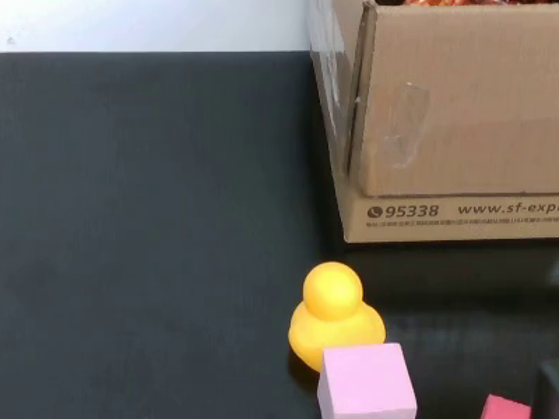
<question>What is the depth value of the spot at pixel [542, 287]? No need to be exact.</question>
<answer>about 46 cm</answer>
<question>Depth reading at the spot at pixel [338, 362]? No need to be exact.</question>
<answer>about 38 cm</answer>
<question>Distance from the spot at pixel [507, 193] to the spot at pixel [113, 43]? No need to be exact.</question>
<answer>about 32 cm</answer>
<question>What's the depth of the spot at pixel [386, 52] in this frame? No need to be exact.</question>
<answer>about 39 cm</answer>
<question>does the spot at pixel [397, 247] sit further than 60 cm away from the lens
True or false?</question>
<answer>false</answer>
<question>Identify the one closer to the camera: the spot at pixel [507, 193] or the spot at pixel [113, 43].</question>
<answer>the spot at pixel [507, 193]</answer>
